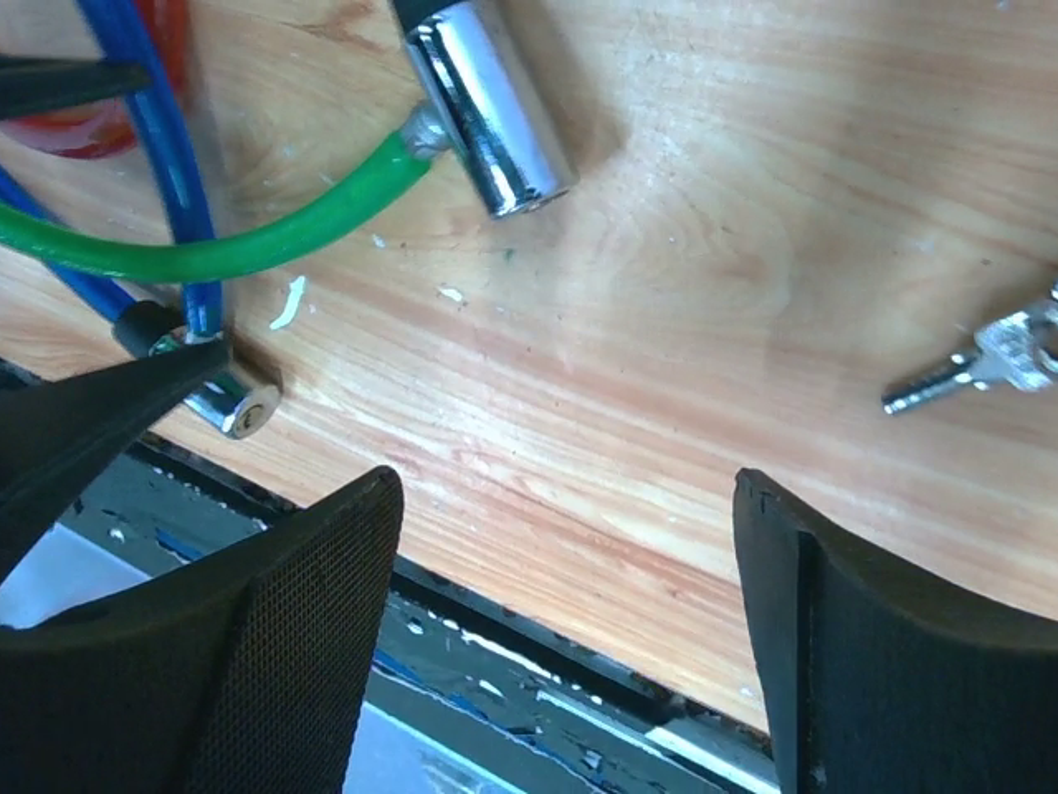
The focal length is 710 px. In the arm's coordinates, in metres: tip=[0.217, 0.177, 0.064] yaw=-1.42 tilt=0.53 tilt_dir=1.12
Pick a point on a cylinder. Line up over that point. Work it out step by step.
Cylinder: at (478, 86)
Where the gripper would land: (654, 378)
Offset right in the picture ≈ -0.030 m
Offset up in the picture ≈ 0.072 m
Picture right, in the arm's axes = (cos(yaw), sin(yaw)) = (cos(-1.42), sin(-1.42)) = (0.150, -0.989)
Picture up, in the arm's axes = (-sin(yaw), cos(yaw)) = (0.989, 0.150)
Move = offset right × picture right + offset up × picture up = -0.030 × (0.150, -0.989) + 0.072 × (0.989, 0.150) = (0.067, 0.040) m
Goal = tip + move = (0.217, 0.177) + (0.067, 0.040) = (0.284, 0.217) m
Distance to move = √(0.067² + 0.040²) = 0.078 m
Lined up to begin with (within 0.02 m)? 0.078 ≥ 0.02, so no
